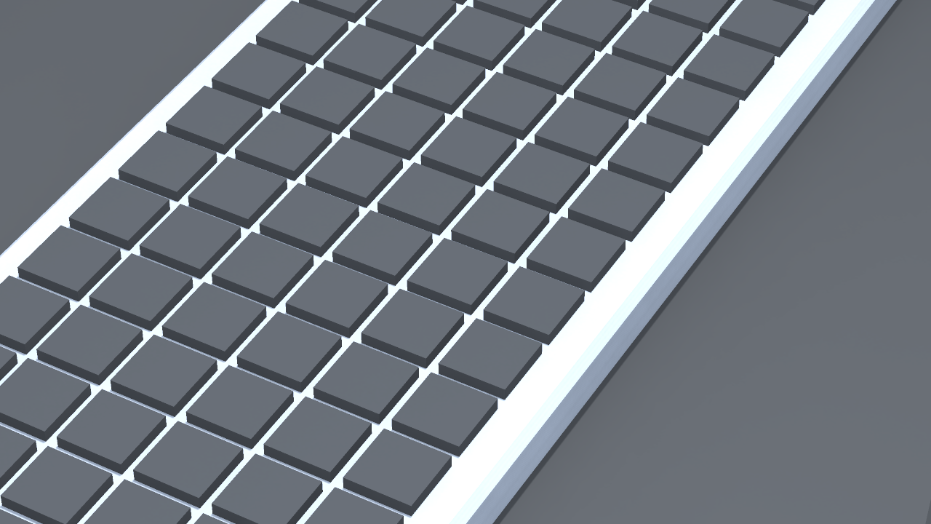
Prompt: distance from camera to the spot at (x=139, y=146)? A rough figure will do.
Response: 0.67 metres, roughly.

Prompt: Give me the depth of the spot at (x=829, y=431). A rough figure will do.
Response: I'd say 0.62 metres.

Prompt: Give an estimate of the distance between the spot at (x=133, y=391) and the spot at (x=135, y=313). A rough figure will do.
Response: That's roughly 0.02 metres.

Prompt: How much distance lies between the spot at (x=596, y=430) and the spot at (x=829, y=431), point to point? A rough figure will do.
Response: About 0.05 metres, straight-line.

